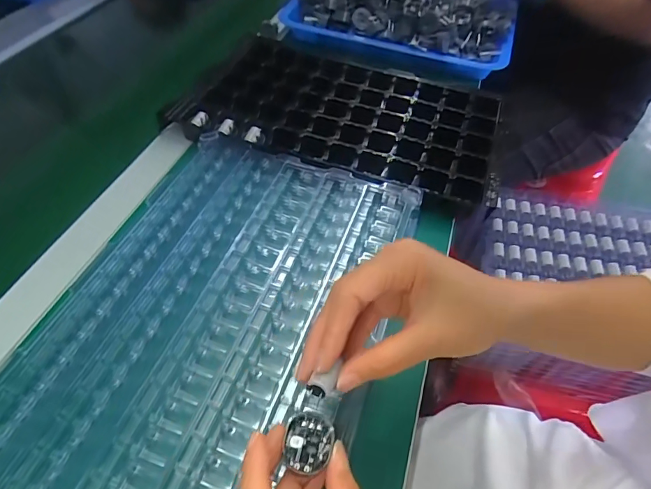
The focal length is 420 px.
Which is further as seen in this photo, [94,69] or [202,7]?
[94,69]

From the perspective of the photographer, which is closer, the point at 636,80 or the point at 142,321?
the point at 142,321

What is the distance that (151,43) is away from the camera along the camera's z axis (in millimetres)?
1269

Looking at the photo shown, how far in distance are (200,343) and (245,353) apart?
3.4cm

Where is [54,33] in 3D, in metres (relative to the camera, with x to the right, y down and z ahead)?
(-0.772, -0.601, 1.200)

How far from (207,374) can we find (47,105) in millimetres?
1501

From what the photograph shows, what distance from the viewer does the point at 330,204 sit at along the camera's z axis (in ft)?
1.32

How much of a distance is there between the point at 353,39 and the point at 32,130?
1.38 meters

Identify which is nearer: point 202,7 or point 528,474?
point 528,474

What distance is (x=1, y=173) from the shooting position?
1.50 m

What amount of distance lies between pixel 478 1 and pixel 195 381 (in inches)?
25.28

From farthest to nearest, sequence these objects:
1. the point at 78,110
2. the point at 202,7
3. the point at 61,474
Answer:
the point at 78,110
the point at 202,7
the point at 61,474

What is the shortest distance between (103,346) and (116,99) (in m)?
1.35

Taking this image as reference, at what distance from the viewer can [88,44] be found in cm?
122.5

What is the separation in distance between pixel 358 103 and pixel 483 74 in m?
0.20

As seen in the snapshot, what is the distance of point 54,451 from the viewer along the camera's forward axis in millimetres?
260

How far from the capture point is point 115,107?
1.44 metres

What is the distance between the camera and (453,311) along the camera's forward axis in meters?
0.22

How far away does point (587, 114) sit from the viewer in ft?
2.52

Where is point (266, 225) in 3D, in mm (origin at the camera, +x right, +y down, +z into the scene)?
(-53, -17, 379)

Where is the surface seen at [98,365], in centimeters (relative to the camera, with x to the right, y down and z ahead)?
(-15.9, 8.5, 29.5)

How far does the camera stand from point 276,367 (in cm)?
30.2

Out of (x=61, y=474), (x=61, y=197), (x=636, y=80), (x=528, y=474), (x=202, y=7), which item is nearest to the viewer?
(x=61, y=474)
